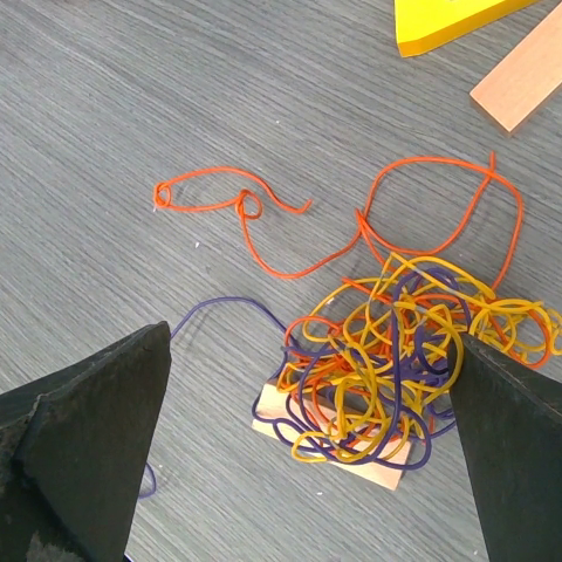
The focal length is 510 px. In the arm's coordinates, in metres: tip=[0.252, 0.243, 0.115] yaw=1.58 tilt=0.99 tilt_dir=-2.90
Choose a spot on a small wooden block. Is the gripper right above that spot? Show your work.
Small wooden block: pixel (450, 26)
Where the gripper would land: (369, 332)
Error right in the image ≈ 0.036 m
Error up in the image ≈ 0.137 m
Image right, in the arm's axes = (cos(yaw), sin(yaw)) = (cos(1.58), sin(1.58)) = (-0.009, 1.000)
Image up, in the arm's axes = (-sin(yaw), cos(yaw)) = (-1.000, -0.009)
Move = error right * image right + error up * image up = 0.036 * (-0.009, 1.000) + 0.137 * (-1.000, -0.009) = (-0.137, 0.035) m
Goal = tip + move = (0.252, 0.243) + (-0.137, 0.035) = (0.115, 0.278) m
Length of the move = sqrt((-0.137)^2 + 0.035^2) = 0.141 m
Lined up (within 0.02 m)? 0.141 >= 0.02, so no
